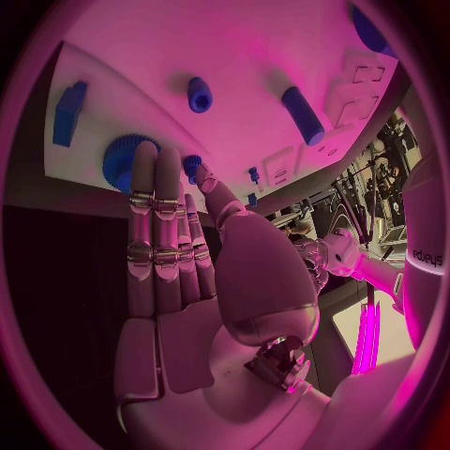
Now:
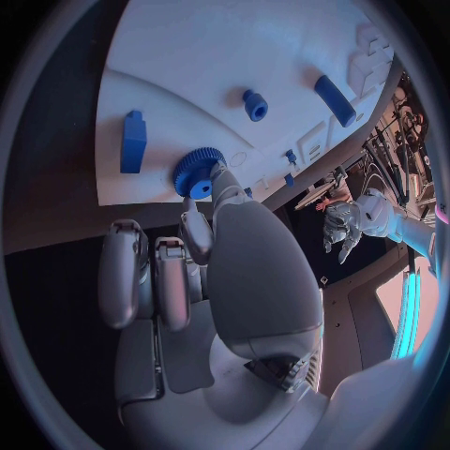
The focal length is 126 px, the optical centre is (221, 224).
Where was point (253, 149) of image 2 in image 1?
[209, 155]
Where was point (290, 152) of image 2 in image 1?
[253, 170]
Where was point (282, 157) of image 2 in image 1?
[245, 173]
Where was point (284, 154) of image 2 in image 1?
[247, 170]
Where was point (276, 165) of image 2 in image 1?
[237, 180]
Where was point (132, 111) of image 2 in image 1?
[80, 82]
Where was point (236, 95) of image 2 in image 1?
[182, 81]
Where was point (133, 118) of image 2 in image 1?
[76, 89]
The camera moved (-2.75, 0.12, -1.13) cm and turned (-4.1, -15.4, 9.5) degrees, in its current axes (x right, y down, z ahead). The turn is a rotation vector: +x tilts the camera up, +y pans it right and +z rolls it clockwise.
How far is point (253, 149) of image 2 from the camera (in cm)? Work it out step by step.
Match in image 1: (209, 155)
Lens distortion: too large to triangulate
Depth by eye ≈ 14.0 cm
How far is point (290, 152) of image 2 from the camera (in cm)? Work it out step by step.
Match in image 1: (253, 170)
Lens distortion: too large to triangulate
Depth by eye ≈ 17.1 cm
